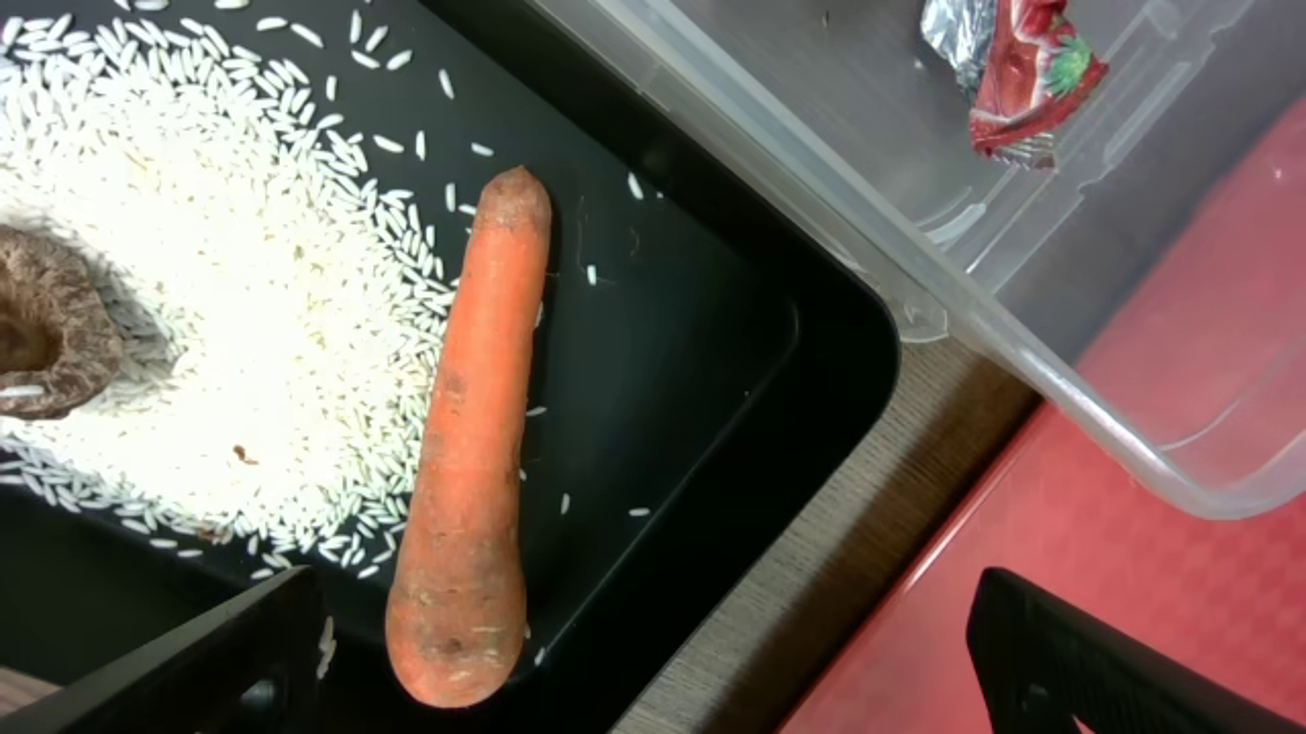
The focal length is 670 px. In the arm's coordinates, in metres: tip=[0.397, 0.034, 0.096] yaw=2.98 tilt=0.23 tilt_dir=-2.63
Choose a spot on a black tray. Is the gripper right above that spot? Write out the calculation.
Black tray: at (719, 359)
Going straight down, the gripper lands at: (589, 375)
Gap right in the picture ≈ 0.039 m
Gap up in the picture ≈ 0.003 m
Picture right, in the arm's axes = (cos(yaw), sin(yaw)) = (cos(2.98), sin(2.98)) = (-0.987, 0.161)
Picture up, in the arm's axes = (-sin(yaw), cos(yaw)) = (-0.161, -0.987)
Move = gap right · picture right + gap up · picture up = 0.039 · (-0.987, 0.161) + 0.003 · (-0.161, -0.987) = (-0.039, 0.003) m
Goal = tip + move = (0.397, 0.034) + (-0.039, 0.003) = (0.358, 0.037) m
Length of the move = √((-0.039)² + 0.003²) = 0.039 m
Lined up (within 0.02 m)? 0.039 ≥ 0.02, so no
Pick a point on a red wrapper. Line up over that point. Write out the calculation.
Red wrapper: at (1045, 72)
Going straight down, the gripper lands at: (589, 375)
Gap right in the picture ≈ 0.108 m
Gap up in the picture ≈ 0.081 m
Picture right, in the arm's axes = (cos(yaw), sin(yaw)) = (cos(2.98), sin(2.98)) = (-0.987, 0.161)
Picture up, in the arm's axes = (-sin(yaw), cos(yaw)) = (-0.161, -0.987)
Move = gap right · picture right + gap up · picture up = 0.108 · (-0.987, 0.161) + 0.081 · (-0.161, -0.987) = (-0.120, -0.063) m
Goal = tip + move = (0.397, 0.034) + (-0.120, -0.063) = (0.277, -0.029) m
Length of the move = √((-0.120)² + (-0.063)²) = 0.136 m
Lined up already (within 0.02 m)? 0.136 ≥ 0.02, so no
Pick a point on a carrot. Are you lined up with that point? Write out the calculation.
Carrot: at (456, 610)
Going straight down, the gripper lands at: (589, 375)
Gap right in the picture ≈ -0.038 m
Gap up in the picture ≈ -0.051 m
Picture right, in the arm's axes = (cos(yaw), sin(yaw)) = (cos(2.98), sin(2.98)) = (-0.987, 0.161)
Picture up, in the arm's axes = (-sin(yaw), cos(yaw)) = (-0.161, -0.987)
Move = gap right · picture right + gap up · picture up = -0.038 · (-0.987, 0.161) + (-0.051) · (-0.161, -0.987) = (0.046, 0.044) m
Goal = tip + move = (0.397, 0.034) + (0.046, 0.044) = (0.443, 0.078) m
Length of the move = √(0.046² + 0.044²) = 0.064 m
Lined up (within 0.02 m)? 0.064 ≥ 0.02, so no
